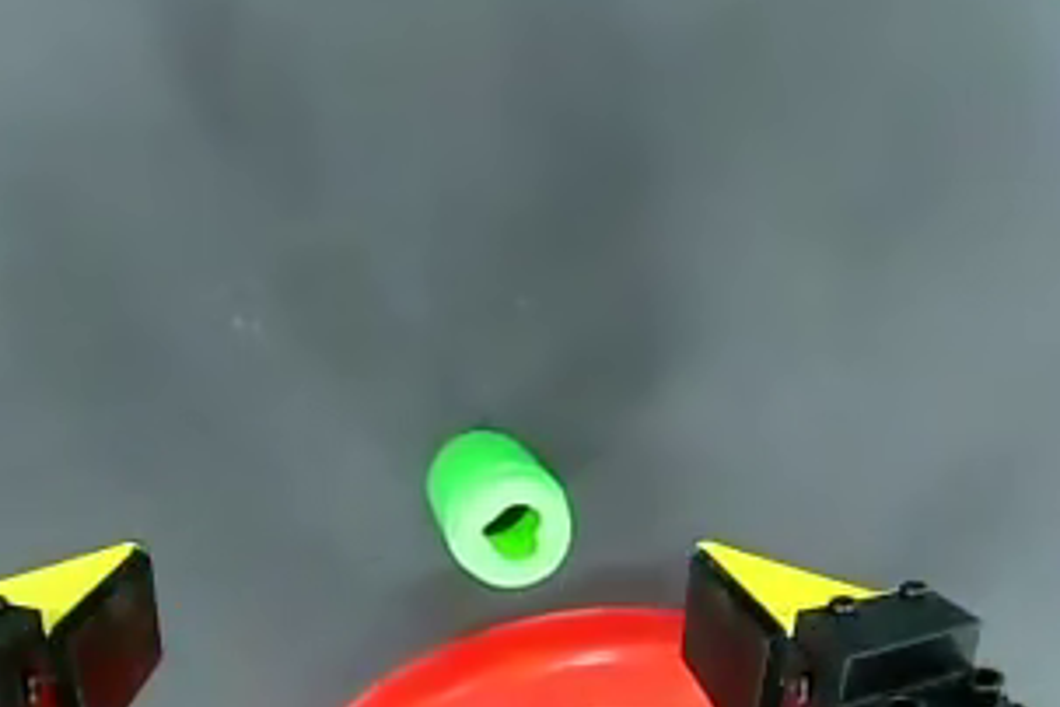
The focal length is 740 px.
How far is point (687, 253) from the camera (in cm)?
19.1
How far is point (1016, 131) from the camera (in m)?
0.20
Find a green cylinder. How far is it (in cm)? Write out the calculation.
Location: (495, 498)
Edges: (447, 534), (556, 480)
Size in the image = √((556 - 447)² + (534 - 480)²) = 122 px
Physical size ≈ 2.3 cm
Distance = focal length · physical size / size in the image = 740 · 2.3 / 122 = 14.0 cm
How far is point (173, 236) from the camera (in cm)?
18.5
